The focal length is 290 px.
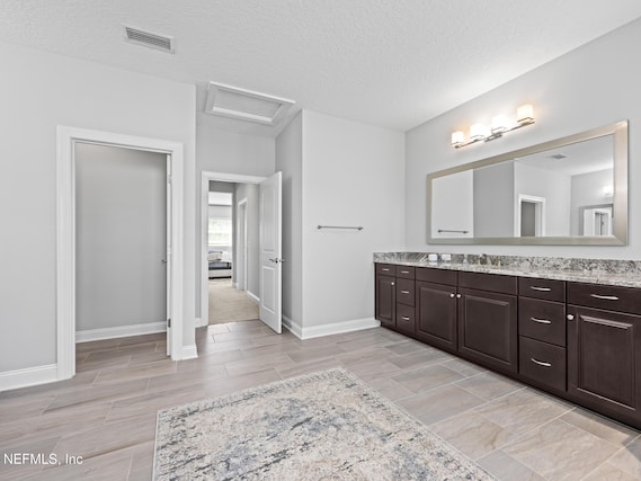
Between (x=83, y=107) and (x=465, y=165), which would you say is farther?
(x=465, y=165)

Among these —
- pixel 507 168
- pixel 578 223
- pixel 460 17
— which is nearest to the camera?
pixel 460 17

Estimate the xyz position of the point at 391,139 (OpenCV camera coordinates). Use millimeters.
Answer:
(1005, -1437, 4182)

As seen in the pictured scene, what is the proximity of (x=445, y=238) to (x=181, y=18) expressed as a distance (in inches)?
132

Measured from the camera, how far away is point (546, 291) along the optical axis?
217 centimetres

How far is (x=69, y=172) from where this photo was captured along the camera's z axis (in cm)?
249

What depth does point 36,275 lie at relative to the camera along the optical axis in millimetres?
2398

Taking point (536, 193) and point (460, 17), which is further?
point (536, 193)

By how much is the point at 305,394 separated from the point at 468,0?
2957 millimetres

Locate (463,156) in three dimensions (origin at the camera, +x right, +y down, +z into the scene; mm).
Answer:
(1675, -989, 3460)

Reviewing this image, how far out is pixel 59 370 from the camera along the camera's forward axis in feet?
7.97

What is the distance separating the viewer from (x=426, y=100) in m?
3.34

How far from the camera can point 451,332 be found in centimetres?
292

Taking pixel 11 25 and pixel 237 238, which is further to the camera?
pixel 237 238

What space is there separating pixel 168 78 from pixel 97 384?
9.20ft

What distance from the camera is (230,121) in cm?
385

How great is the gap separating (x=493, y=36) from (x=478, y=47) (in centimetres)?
14

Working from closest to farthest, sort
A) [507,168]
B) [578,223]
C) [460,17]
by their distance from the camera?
[460,17]
[578,223]
[507,168]

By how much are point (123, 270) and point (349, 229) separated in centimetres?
285

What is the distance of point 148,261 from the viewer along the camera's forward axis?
3711 mm

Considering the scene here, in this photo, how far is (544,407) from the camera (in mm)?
2047

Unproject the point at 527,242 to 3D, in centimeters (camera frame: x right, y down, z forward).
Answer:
(197, 2, 281)

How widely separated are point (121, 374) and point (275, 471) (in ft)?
6.12
